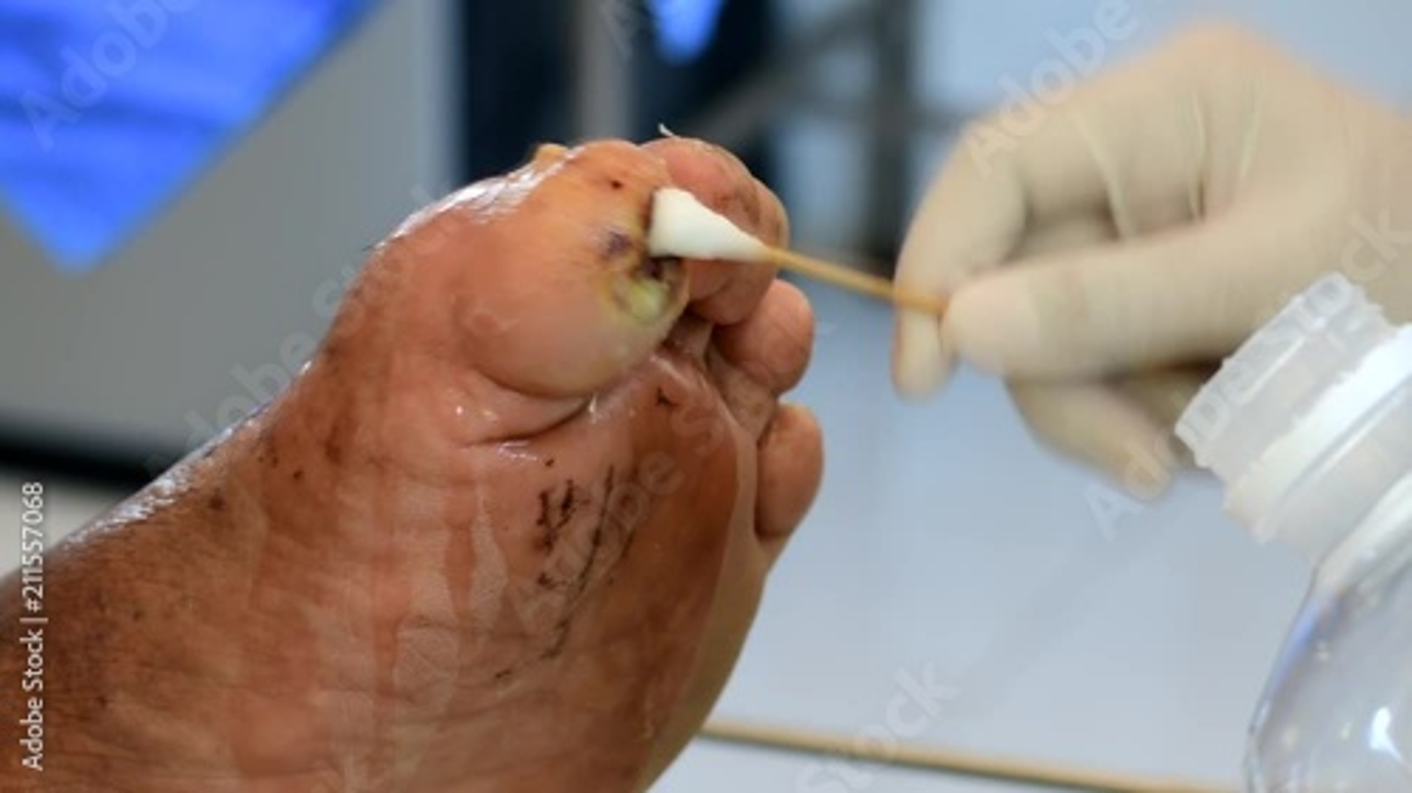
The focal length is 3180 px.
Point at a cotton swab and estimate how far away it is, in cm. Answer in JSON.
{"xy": [741, 246], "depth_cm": 54.2}
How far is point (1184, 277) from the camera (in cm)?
56.4
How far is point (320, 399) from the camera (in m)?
0.57
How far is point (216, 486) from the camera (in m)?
0.60
